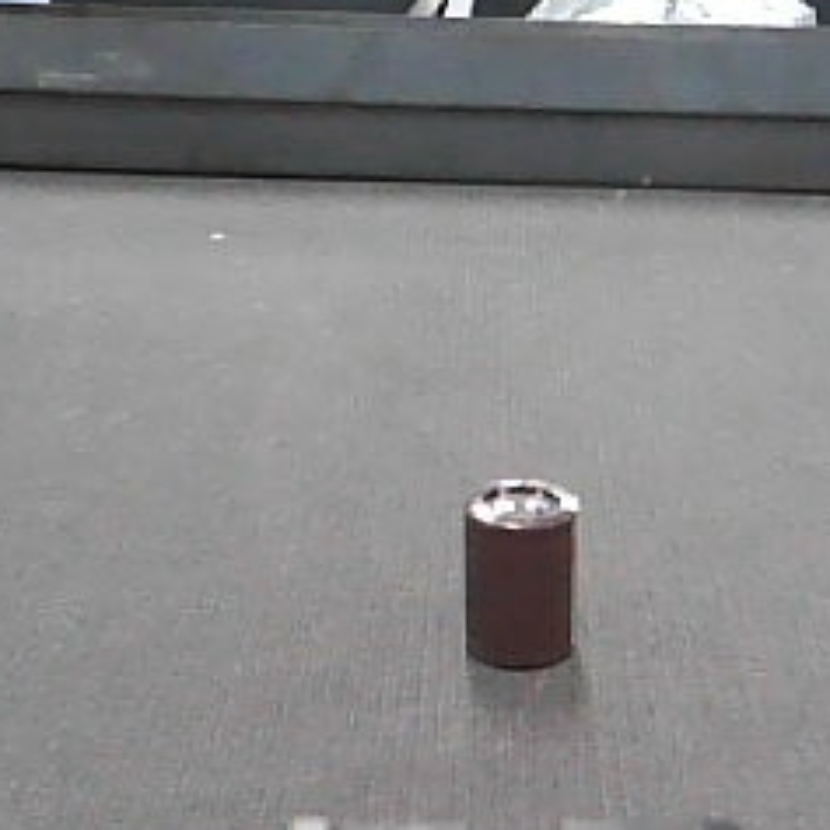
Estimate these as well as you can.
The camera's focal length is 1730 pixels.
Jaw opening for the capacitor at 523,572?
[A] 0.028 metres [B] 0.054 metres
[A]
How long is the capacitor at 523,572 in actual size?
[A] 0.049 metres [B] 0.032 metres [C] 0.075 metres
[A]
i need the depth for the capacitor at 523,572
[A] 0.435 metres [B] 0.210 metres
[A]
